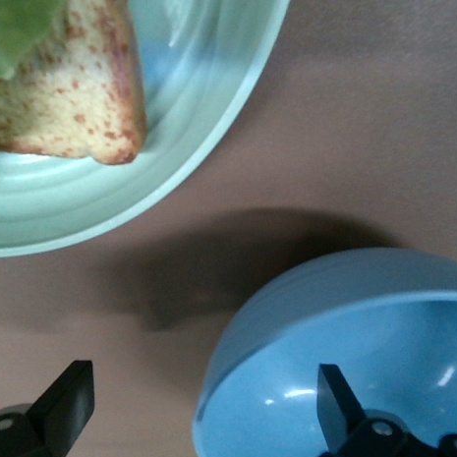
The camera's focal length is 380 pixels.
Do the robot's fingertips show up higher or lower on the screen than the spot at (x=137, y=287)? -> Lower.
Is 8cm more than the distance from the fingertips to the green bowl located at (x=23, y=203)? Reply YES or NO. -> NO.
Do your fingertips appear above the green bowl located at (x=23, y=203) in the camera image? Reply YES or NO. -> NO.
